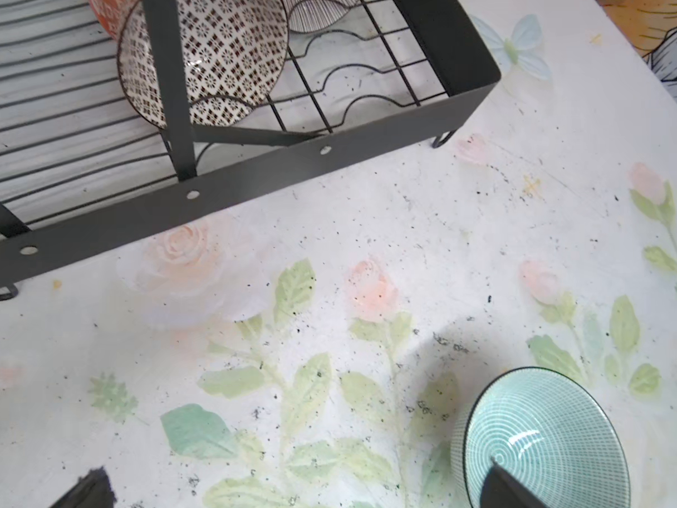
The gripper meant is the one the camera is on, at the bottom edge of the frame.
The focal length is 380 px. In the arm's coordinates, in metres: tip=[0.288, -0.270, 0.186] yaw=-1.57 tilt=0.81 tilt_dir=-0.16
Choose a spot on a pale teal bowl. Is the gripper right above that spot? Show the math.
Pale teal bowl: at (547, 449)
Going straight down, the gripper lands at: (254, 446)
Offset right in the image ~ 0.209 m
Offset up in the image ~ -0.005 m
Image right, in the arm's axes = (cos(yaw), sin(yaw)) = (cos(-1.57), sin(-1.57)) = (0.001, -1.000)
Image up, in the arm's axes = (-sin(yaw), cos(yaw)) = (1.000, 0.001)
Move = offset right * image right + offset up * image up = 0.209 * (0.001, -1.000) + (-0.005) * (1.000, 0.001) = (-0.005, -0.209) m
New position = tip + move = (0.288, -0.270) + (-0.005, -0.209) = (0.283, -0.479) m
Distance to move = sqrt((-0.005)**2 + (-0.209)**2) = 0.209 m
Lined up (within 0.02 m)? 0.209 >= 0.02, so no
